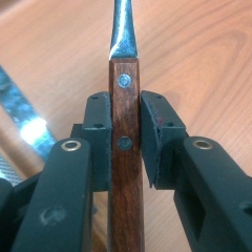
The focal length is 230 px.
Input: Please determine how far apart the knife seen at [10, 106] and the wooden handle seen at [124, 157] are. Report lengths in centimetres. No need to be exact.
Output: 12 cm
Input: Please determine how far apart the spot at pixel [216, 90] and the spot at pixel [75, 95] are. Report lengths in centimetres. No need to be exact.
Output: 13 cm
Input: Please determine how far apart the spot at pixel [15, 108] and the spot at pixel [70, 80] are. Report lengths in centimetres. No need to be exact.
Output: 5 cm
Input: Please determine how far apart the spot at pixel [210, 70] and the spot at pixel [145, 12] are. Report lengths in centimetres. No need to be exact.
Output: 9 cm
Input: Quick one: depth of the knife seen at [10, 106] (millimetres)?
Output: 179 mm
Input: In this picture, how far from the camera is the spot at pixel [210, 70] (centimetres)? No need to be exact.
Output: 22 cm
